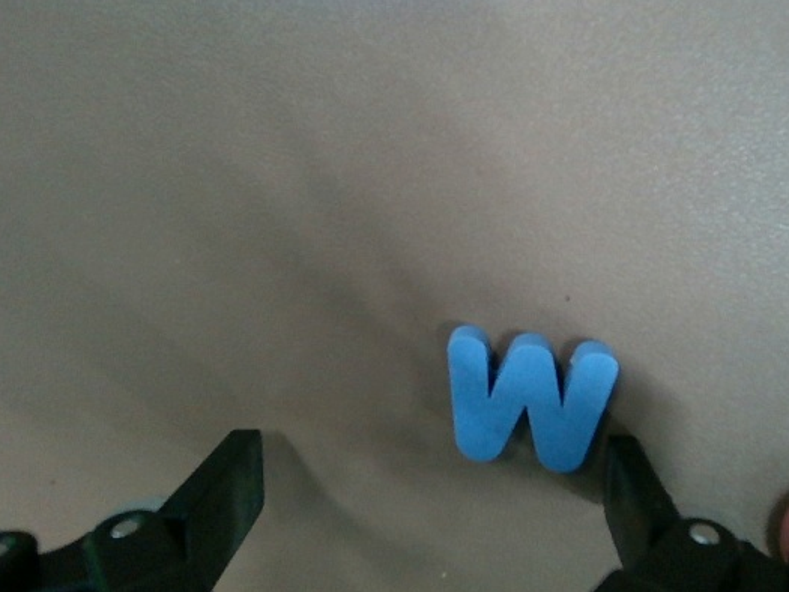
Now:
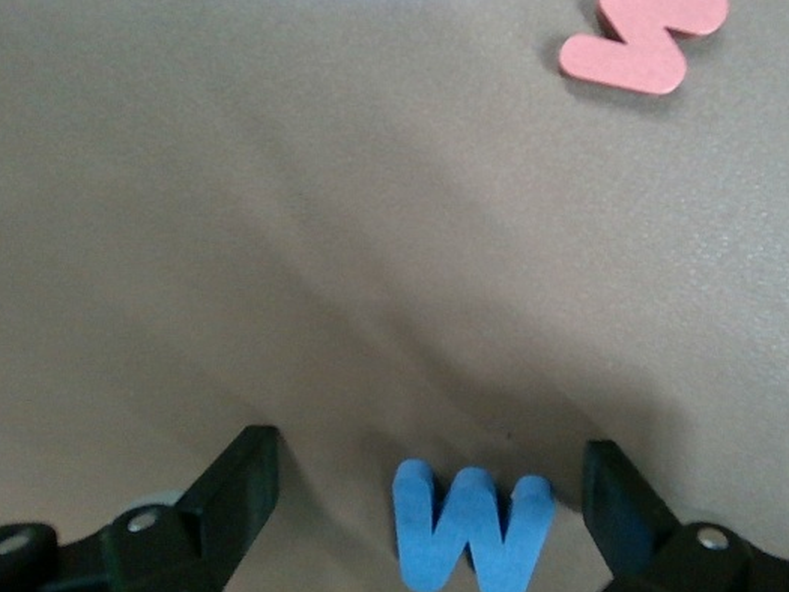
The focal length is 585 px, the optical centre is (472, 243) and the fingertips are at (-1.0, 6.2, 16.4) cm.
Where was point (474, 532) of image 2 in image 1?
[532, 396]
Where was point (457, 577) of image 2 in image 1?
[512, 449]
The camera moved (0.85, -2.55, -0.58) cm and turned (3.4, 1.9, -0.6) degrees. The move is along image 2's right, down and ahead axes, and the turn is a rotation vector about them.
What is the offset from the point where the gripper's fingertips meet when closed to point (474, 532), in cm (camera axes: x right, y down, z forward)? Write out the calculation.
In image 1: (532, 396)
Lens distortion: small
With the camera's turn undone = (532, 396) rotated by (-3.4, -1.9, 0.6) degrees = (512, 434)
Parallax in y = 434 - 532 = -98 px
Pixels from centre = 434 - 243 = 191 px
Depth = (focal length × move down - pixels from centre × move ahead) / parallax = (585 × (-2.55) - 191 × (-0.58)) / (-98) = (-1491.75 - (-110.78)) / (-98) = -1380.97 / (-98) = 14.1 cm
Right of the camera = (x - centre x) × depth / focal length = (474 - 472) × 14.1 / 585 = 0.0 cm
Down from the camera = (y - centre y) × depth / focal length = (532 - 243) × 14.1 / 585 = 7.0 cm
Offset = (right, down, depth) - fingertips = (0.0, 7.0, 14.1) - (-1.0, 6.2, 16.4) = (1.0, 0.8, -2.3) cm
Would closing now pinch that exact spot? yes
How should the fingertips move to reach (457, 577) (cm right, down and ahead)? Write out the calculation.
In image 1: (512, 449)
Lens distortion: small
With the camera's turn undone = (512, 449) rotated by (-3.4, -1.9, 0.6) degrees = (491, 489)
Parallax in y = 489 - 577 = -88 px
Pixels from centre = 489 - 243 = 246 px
Depth = (focal length × move down - pixels from centre × move ahead) / parallax = (585 × (-2.55) - 246 × (-0.58)) / (-88) = (-1491.75 - (-142.68)) / (-88) = -1349.07 / (-88) = 15.3 cm
Right of the camera = (x - centre x) × depth / focal length = (457 - 472) × 15.3 / 585 = -0.4 cm
Down from the camera = (y - centre y) × depth / focal length = (577 - 243) × 15.3 / 585 = 8.7 cm
Offset = (right, down, depth) - fingertips = (-0.4, 8.7, 15.3) - (-1.0, 6.2, 16.4) = (0.6, 2.5, -1.1) cm
Would closing now pinch that exact spot? no
